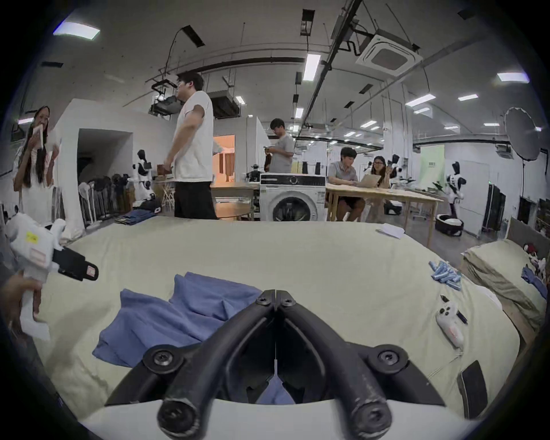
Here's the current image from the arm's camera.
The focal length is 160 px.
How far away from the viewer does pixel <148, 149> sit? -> About 3862 mm.
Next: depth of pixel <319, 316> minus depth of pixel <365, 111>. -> About -5536 mm.
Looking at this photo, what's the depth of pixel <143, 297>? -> About 291 mm.
